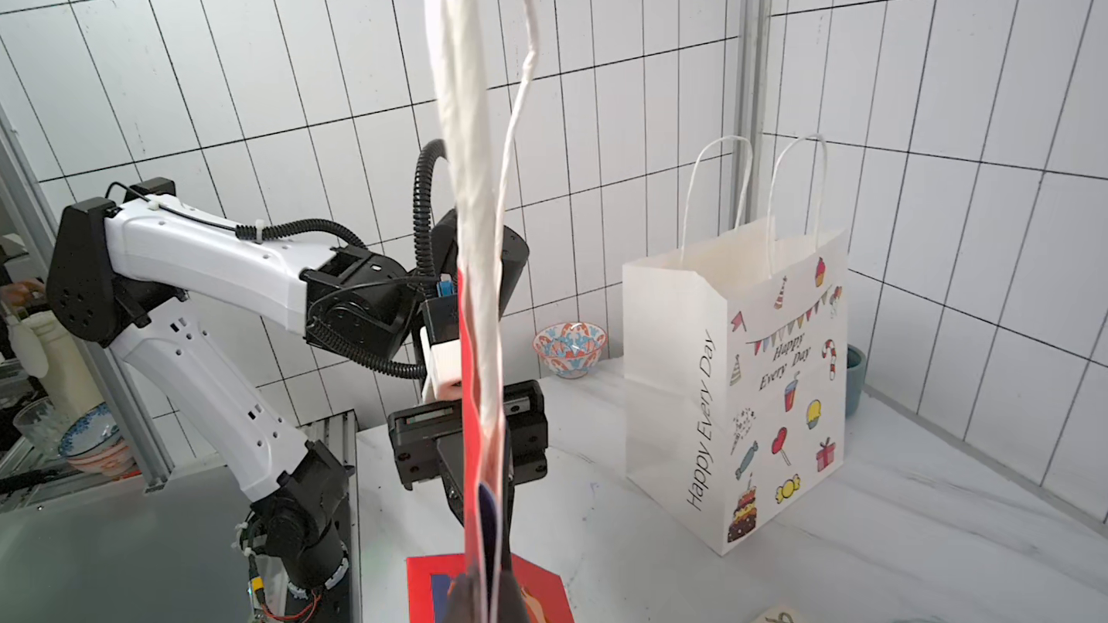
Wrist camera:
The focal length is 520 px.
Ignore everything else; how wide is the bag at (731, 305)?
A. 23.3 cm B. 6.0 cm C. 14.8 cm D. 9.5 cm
A
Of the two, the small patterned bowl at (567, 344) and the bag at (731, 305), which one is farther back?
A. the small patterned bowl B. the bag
A
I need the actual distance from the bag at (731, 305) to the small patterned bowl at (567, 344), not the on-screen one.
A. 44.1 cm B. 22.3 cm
A
